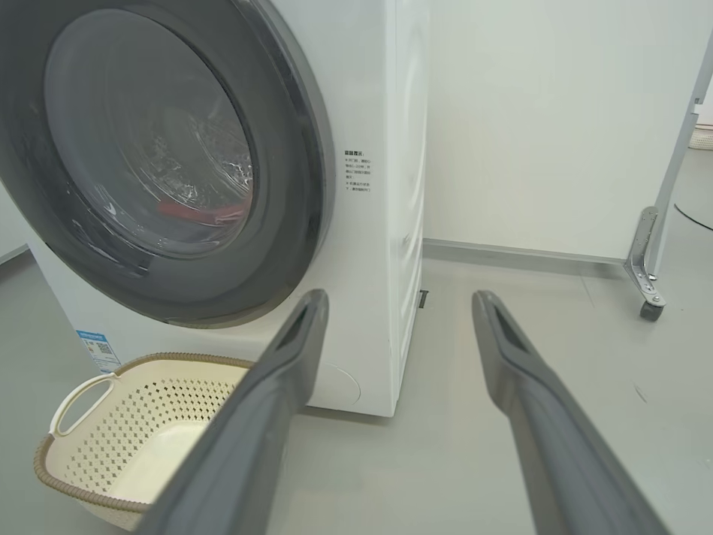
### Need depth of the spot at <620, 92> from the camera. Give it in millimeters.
711 millimeters

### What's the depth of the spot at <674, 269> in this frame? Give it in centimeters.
99.0 centimeters

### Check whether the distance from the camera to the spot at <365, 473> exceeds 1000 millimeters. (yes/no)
No

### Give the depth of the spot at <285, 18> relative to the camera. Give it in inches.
13.2 inches

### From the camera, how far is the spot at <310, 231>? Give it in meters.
0.392 meters

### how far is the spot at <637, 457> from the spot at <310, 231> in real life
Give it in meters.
0.612 meters

